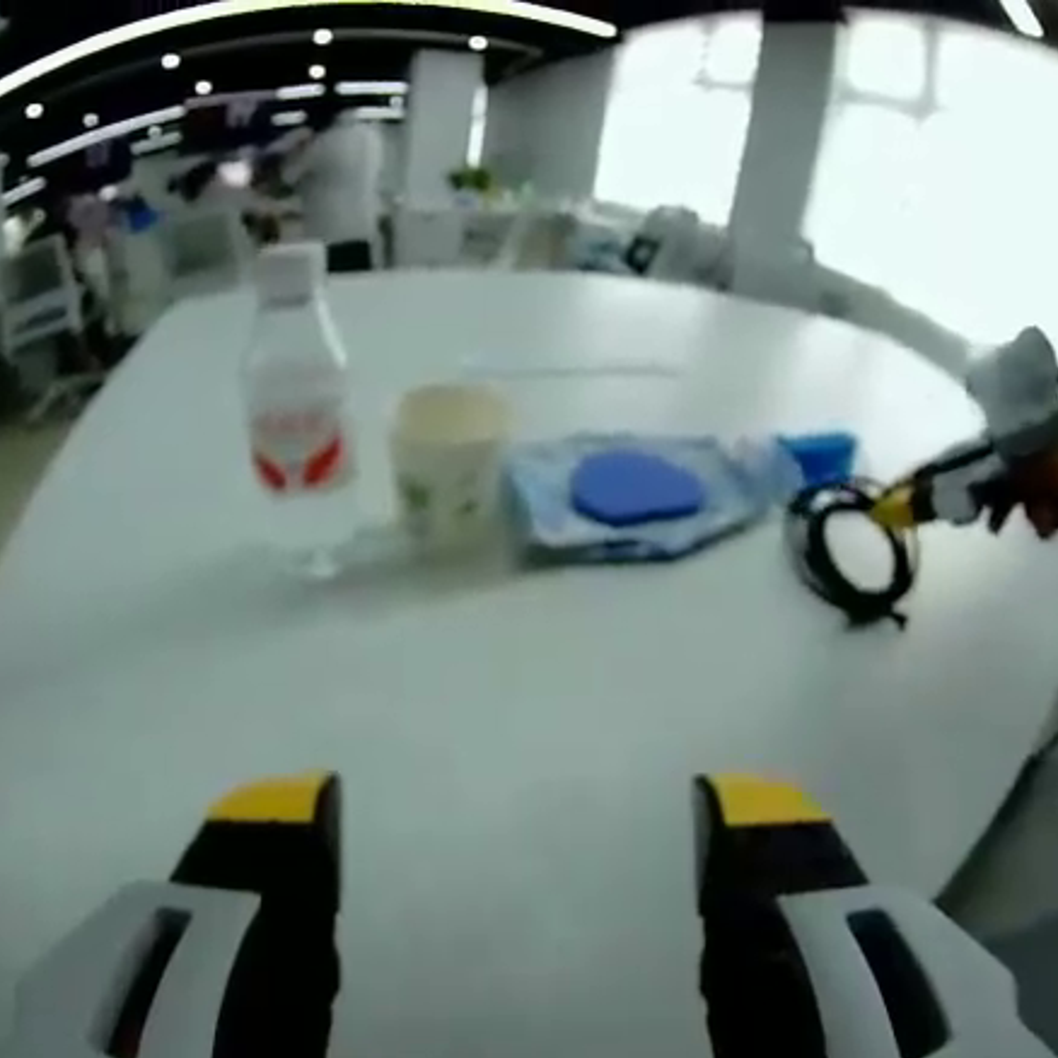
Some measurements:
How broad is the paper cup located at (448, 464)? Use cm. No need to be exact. 6
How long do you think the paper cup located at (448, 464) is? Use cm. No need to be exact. 10
